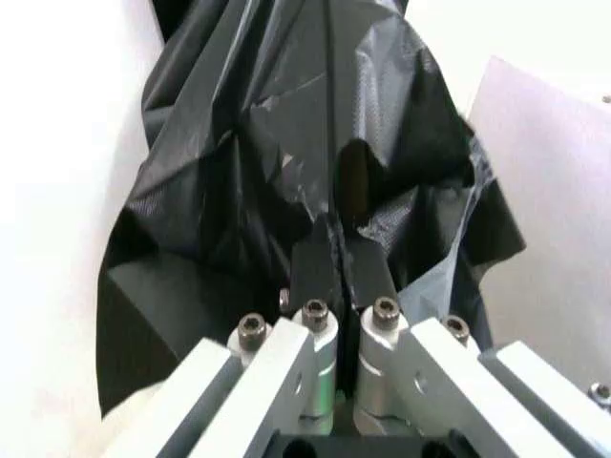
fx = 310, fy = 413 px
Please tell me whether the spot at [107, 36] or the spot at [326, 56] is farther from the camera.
The spot at [107, 36]
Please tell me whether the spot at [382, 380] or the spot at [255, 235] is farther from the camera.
The spot at [255, 235]
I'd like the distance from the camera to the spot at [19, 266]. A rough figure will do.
About 23 centimeters
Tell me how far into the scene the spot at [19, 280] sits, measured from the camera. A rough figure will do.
About 24 centimeters
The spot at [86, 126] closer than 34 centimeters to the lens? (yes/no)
Yes
